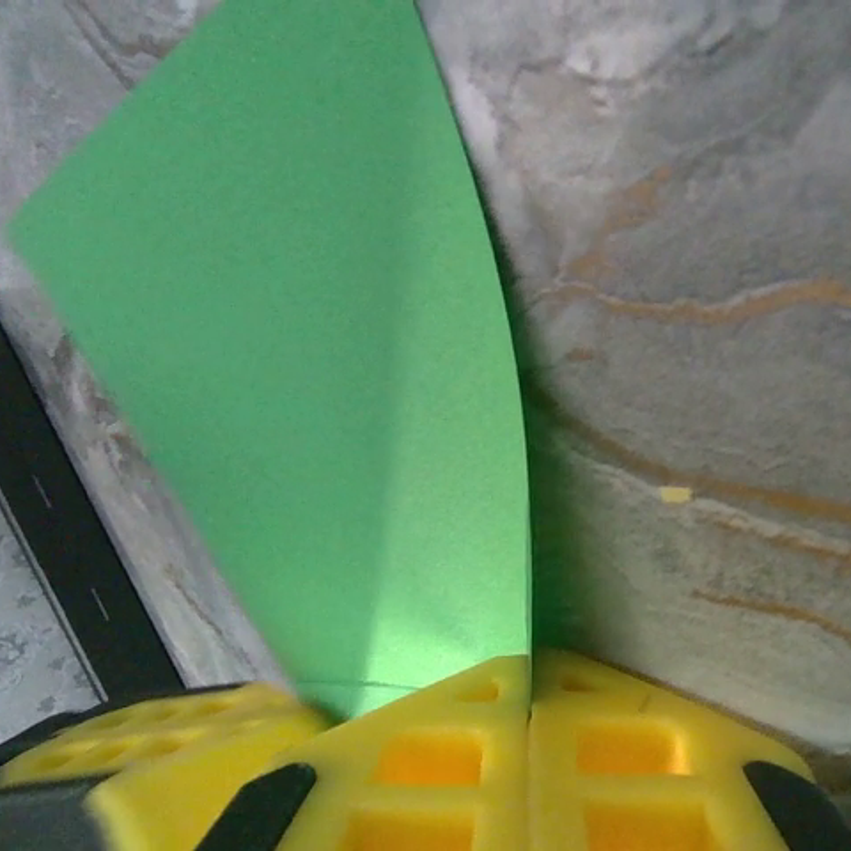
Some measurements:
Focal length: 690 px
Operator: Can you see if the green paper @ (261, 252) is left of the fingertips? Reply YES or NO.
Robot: YES
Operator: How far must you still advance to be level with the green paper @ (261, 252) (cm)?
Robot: Roughly 3.6 cm
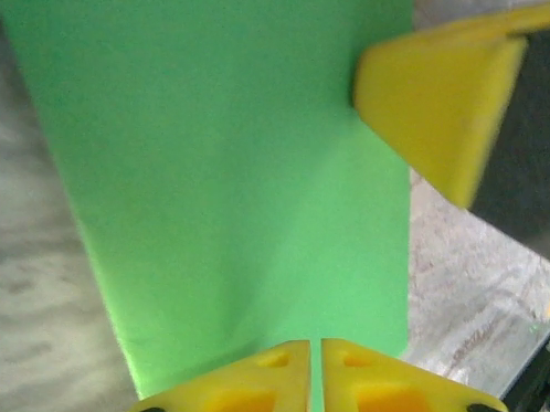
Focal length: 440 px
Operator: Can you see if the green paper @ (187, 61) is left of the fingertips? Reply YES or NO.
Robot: YES
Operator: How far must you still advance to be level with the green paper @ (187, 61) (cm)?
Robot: Roughly 1.1 cm
